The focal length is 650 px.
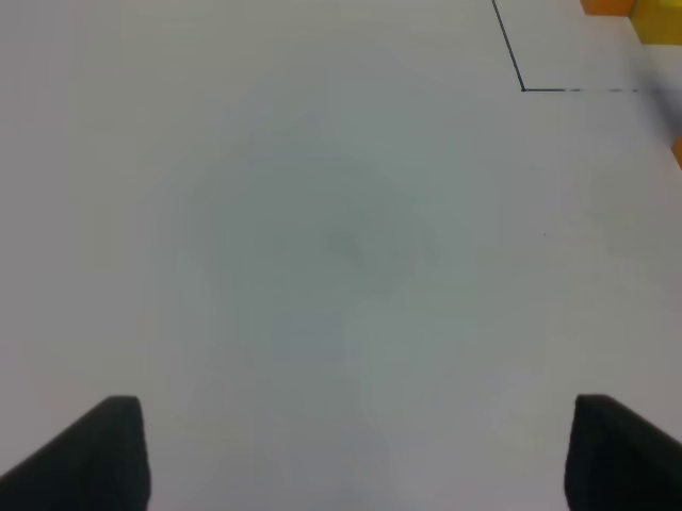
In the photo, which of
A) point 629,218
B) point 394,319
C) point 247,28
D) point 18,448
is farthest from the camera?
point 247,28

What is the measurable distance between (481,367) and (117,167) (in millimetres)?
237

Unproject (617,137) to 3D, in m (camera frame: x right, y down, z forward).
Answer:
(0.185, -0.076, 0.436)

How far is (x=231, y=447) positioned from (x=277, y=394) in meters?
0.032

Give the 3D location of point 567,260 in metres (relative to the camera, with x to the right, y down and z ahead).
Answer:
(0.129, 0.005, 0.369)

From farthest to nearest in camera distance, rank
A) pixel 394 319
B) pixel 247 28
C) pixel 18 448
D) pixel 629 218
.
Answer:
pixel 247 28 > pixel 629 218 > pixel 394 319 > pixel 18 448

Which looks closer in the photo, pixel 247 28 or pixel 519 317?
pixel 519 317

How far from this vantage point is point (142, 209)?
36.9 cm

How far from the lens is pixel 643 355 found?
33.5cm

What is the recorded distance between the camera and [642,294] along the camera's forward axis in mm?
359

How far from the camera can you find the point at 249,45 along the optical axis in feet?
1.531

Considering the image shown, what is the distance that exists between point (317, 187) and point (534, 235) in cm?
13.1

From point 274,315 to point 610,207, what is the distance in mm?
216

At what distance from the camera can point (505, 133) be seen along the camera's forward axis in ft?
1.412

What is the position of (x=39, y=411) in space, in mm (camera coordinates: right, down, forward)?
(-135, 72, 294)

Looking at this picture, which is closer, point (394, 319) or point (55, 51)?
point (394, 319)

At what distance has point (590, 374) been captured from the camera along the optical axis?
1.070 ft

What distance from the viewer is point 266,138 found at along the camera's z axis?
41.0cm

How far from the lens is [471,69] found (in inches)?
18.50

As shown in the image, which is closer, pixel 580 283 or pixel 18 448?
pixel 18 448

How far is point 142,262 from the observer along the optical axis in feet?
1.138

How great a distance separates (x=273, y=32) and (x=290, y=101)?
7.7cm
